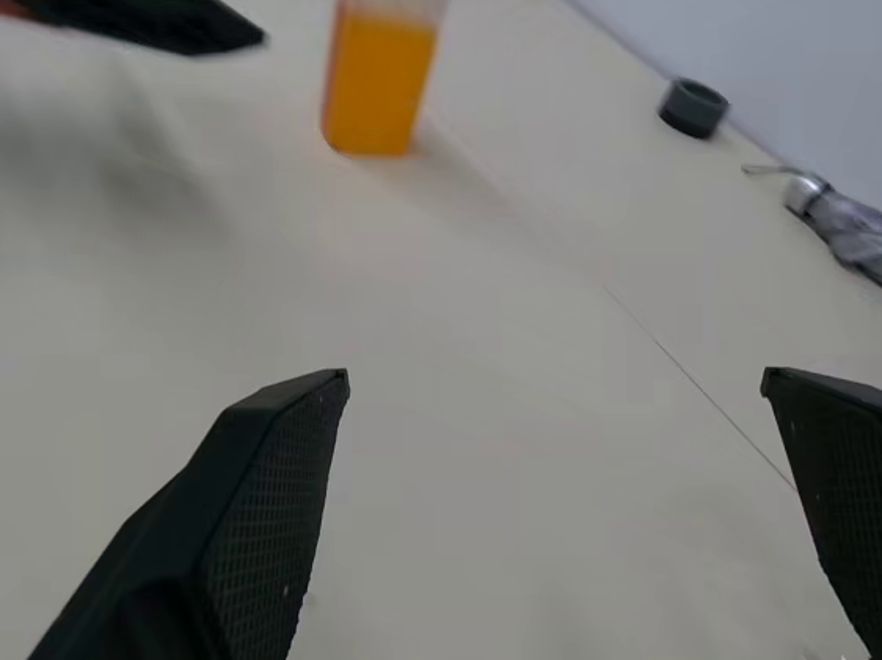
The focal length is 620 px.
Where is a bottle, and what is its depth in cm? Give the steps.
Pixel: (383, 63)
Opposite edges: (331, 44), (434, 59)
Apparent span = √((434 − 331)² + (59 − 44)²) = 104 px
Actual span ≈ 6.2 cm
Depth = focal length × actual span ÷ apparent span = 620 × 6.2 ÷ 104 = 37.0 cm
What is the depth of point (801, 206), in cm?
56.6
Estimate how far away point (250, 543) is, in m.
0.065
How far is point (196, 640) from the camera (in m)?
0.058
